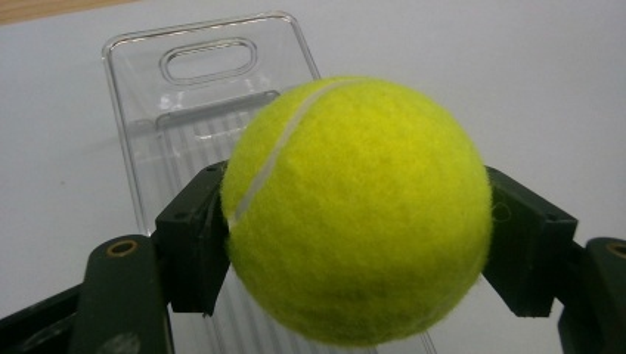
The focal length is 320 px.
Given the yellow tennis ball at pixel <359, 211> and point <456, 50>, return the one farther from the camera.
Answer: point <456, 50>
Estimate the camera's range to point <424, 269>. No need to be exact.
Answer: ~6 centimeters
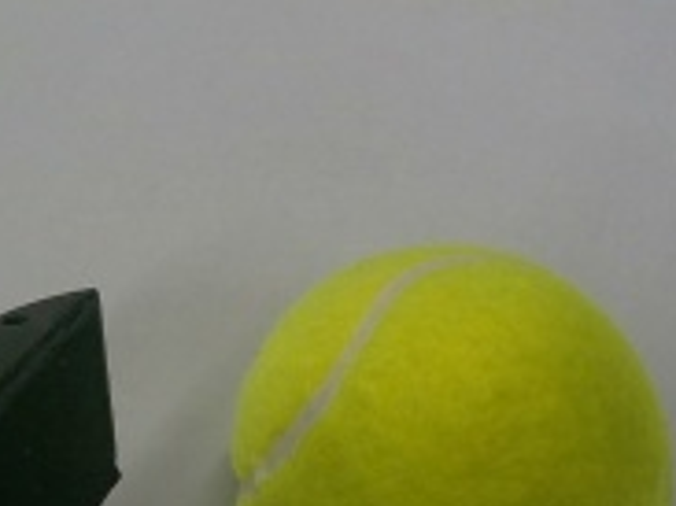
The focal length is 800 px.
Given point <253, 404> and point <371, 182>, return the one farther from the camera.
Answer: point <371, 182>
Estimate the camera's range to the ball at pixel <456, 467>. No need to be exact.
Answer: ~9 centimeters
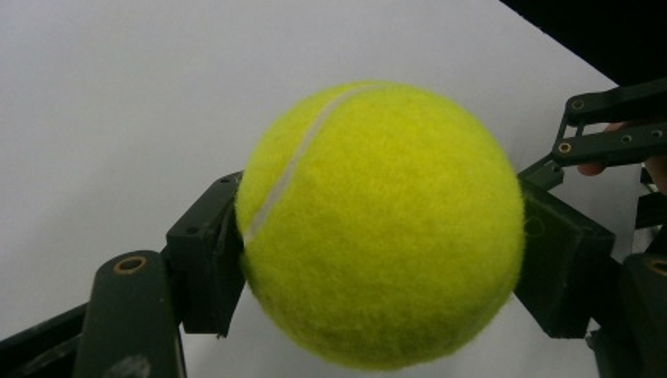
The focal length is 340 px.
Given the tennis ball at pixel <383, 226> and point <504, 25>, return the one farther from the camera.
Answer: point <504, 25>
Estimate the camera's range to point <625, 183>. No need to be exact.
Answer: ~27 centimeters
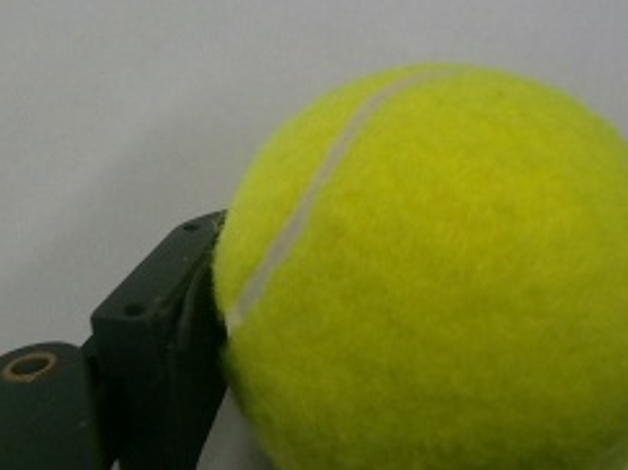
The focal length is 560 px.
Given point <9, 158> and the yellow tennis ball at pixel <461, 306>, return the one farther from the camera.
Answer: point <9, 158>
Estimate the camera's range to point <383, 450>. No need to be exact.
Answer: ~6 centimeters
